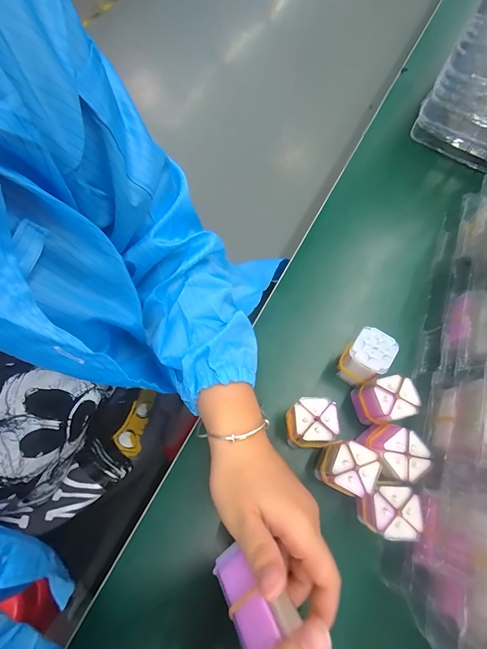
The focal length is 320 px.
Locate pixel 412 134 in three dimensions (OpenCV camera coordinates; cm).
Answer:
(23.3, -26.1, 44.7)

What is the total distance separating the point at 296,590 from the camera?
8.85 inches

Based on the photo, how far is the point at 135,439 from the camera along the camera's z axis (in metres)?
0.387

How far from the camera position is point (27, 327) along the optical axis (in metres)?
0.151

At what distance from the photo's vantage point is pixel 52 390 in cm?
24.0

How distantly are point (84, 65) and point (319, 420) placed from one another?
0.271 meters

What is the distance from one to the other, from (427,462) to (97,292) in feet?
0.893

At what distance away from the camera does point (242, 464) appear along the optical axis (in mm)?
240

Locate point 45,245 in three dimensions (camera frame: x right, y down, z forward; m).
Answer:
(-0.113, -0.045, 0.186)

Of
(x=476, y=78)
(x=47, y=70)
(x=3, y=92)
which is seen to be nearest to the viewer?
(x=3, y=92)

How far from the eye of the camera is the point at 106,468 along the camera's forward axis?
0.354 meters

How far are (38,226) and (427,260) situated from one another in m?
0.381

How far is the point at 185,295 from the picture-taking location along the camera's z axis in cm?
28.6

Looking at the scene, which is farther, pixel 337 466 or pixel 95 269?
pixel 337 466

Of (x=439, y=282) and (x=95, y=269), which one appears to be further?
(x=439, y=282)

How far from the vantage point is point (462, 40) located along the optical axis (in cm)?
34.4

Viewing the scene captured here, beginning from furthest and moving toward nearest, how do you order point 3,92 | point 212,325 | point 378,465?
point 212,325 > point 378,465 > point 3,92

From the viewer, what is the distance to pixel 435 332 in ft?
1.091

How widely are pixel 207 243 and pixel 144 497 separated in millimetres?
376

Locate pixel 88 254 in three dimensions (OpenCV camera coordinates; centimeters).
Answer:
(-9.9, -4.5, 20.6)

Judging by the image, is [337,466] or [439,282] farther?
[439,282]

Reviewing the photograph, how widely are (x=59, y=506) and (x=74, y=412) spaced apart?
122 millimetres

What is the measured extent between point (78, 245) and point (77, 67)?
0.302ft
